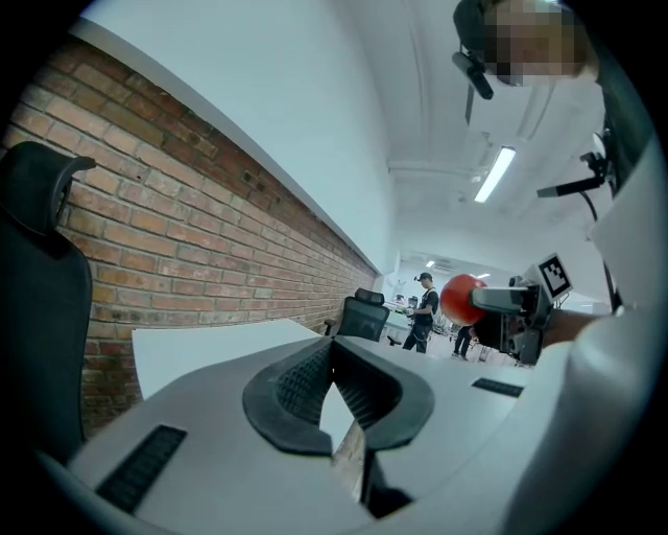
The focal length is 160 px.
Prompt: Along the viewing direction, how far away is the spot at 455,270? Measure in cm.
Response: 483.7 cm

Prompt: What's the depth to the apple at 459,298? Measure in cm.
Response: 19.2 cm

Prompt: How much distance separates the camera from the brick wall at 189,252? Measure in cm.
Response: 41.2 cm

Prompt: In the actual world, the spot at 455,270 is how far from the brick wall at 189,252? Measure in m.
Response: 6.615 m

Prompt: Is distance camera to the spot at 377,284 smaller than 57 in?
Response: no

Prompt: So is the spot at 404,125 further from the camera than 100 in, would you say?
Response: no

